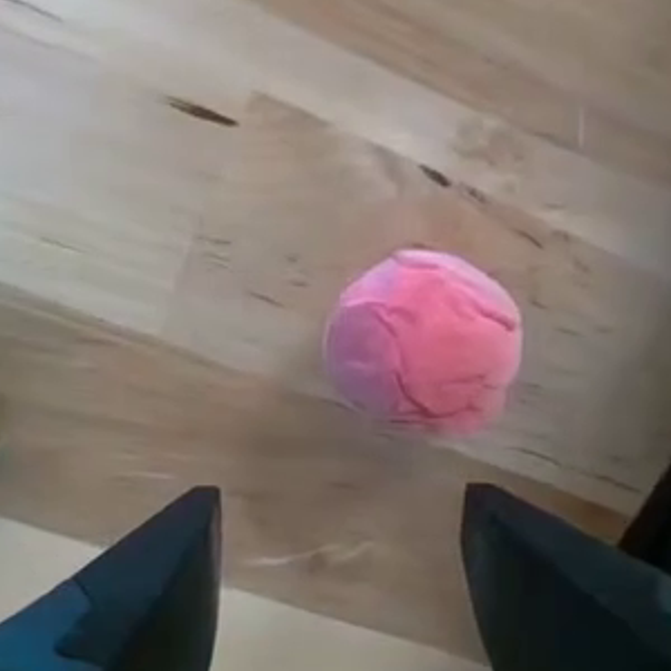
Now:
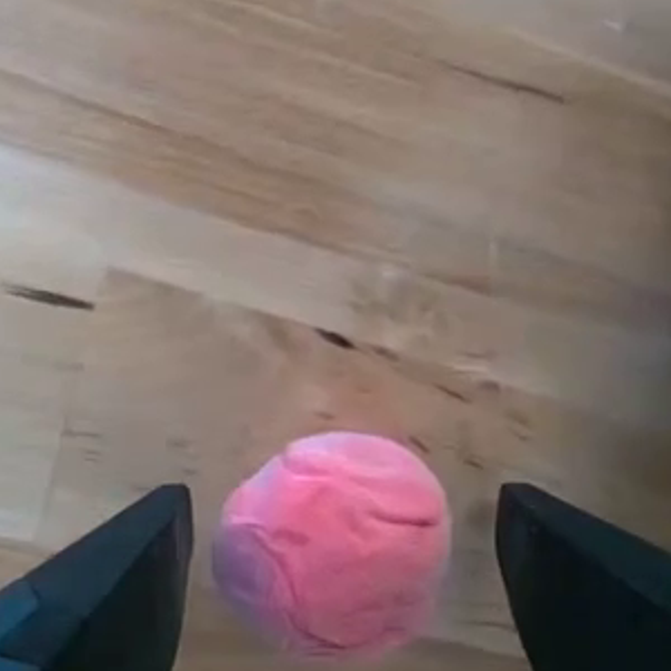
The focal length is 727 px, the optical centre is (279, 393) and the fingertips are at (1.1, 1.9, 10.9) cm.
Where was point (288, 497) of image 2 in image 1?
[403, 283]
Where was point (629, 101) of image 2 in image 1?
out of view
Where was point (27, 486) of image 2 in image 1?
[158, 283]
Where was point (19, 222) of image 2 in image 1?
[184, 40]
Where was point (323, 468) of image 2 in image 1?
[432, 264]
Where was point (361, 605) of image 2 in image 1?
[455, 377]
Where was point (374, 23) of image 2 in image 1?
out of view
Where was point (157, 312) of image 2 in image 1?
[290, 135]
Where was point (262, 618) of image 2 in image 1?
[371, 383]
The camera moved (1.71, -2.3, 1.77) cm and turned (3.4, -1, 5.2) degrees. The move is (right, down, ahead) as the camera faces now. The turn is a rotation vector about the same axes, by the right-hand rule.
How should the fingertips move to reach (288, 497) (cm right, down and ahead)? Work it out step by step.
Same point in image 1: (403, 283)
Lens distortion: small
With the camera's turn undone = (403, 283) rotated by (-3.4, 1, -5.2) degrees = (407, 315)
Parallax in y = 315 − 497 = -182 px
Pixels from centre = 315 − 393 = -78 px
Depth = (focal length × move down − pixels from centre × move ahead) ÷ parallax = (727 × (-2.3) − (-78) × 1.77) ÷ (-182) = (-1672.1 − (-138.06)) ÷ (-182) = -1534.04 ÷ (-182) = 8.4 cm
Right of the camera = (x − centre x) × depth ÷ focal length = (288 − 279) × 8.4 ÷ 727 = 0.1 cm
Down from the camera = (y − centre y) × depth ÷ focal length = (497 − 393) × 8.4 ÷ 727 = 1.2 cm
From the fingertips = (right, down, depth) − fingertips = (0.1, 1.2, 8.4) − (1.1, 1.9, 10.9) = (-1.0, -0.7, -2.5) cm
Between the fingers? maybe
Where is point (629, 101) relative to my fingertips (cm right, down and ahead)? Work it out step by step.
Same point in image 1: out of view, so can't triangulate
Estimated depth ≈ 9.6 cm
Right of the camera = (x − centre x) × depth ÷ focal length = (629 − 279) × 9.6 ÷ 727 = 4.6 cm
Down from the camera = (y − centre y) × depth ÷ focal length = (101 − 393) × 9.6 ÷ 727 = -3.9 cm
From the fingertips = (right, down, depth) − fingertips = (4.6, -3.9, 9.6) − (1.1, 1.9, 10.9) = (3.5, -5.8, -1.3) cm
Between the fingers? no
